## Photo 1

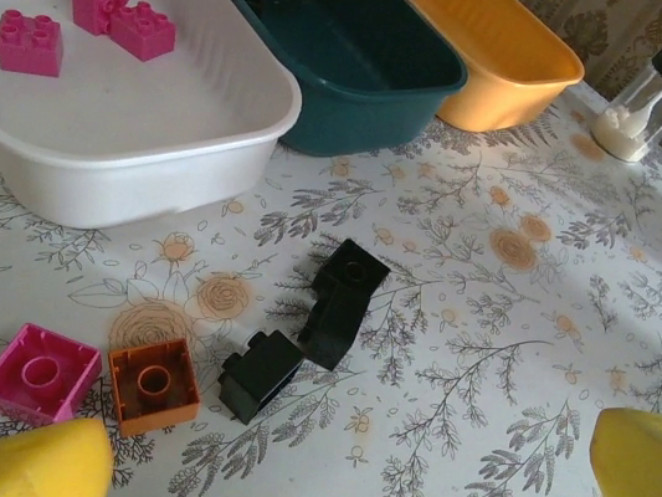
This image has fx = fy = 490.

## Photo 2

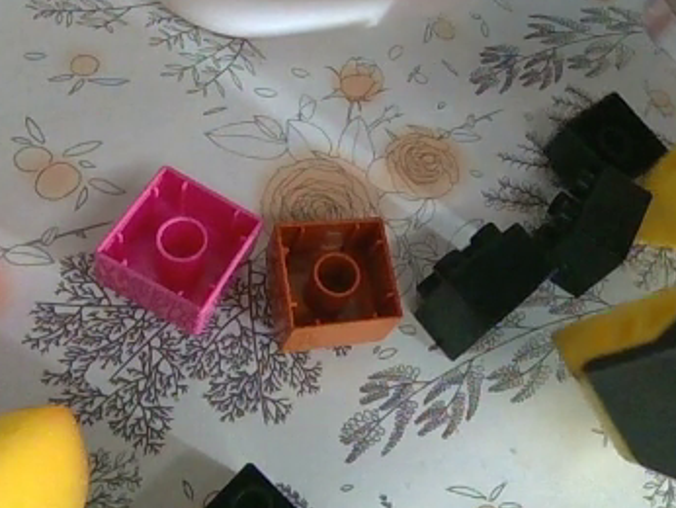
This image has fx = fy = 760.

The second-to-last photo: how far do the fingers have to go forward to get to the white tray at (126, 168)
Around 14.2 cm to go.
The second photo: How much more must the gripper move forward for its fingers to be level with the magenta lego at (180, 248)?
Roughly 10.8 cm.
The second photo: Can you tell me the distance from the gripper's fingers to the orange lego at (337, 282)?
13.0 cm away.
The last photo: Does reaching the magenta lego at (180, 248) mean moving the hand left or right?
I'm going with left.
